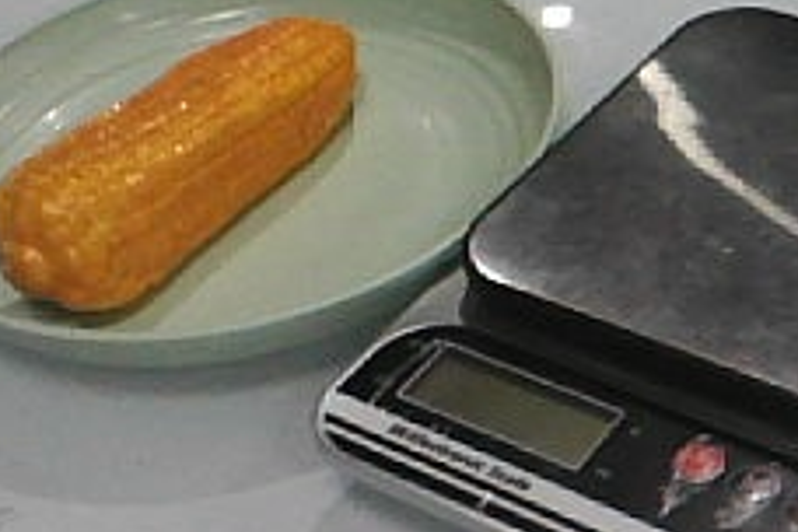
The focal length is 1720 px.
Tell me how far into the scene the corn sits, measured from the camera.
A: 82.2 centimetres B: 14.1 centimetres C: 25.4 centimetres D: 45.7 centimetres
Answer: D
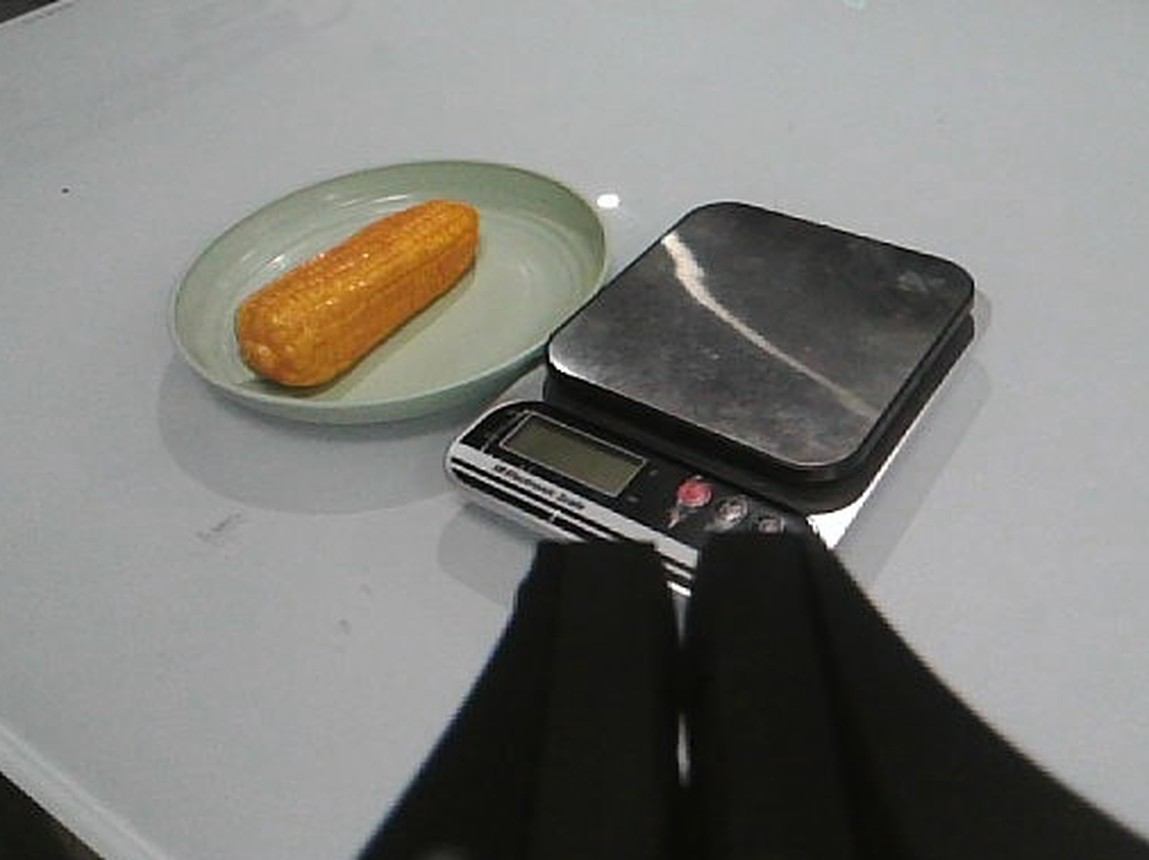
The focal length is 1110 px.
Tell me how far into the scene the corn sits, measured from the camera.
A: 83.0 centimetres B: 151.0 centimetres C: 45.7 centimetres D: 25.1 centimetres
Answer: C
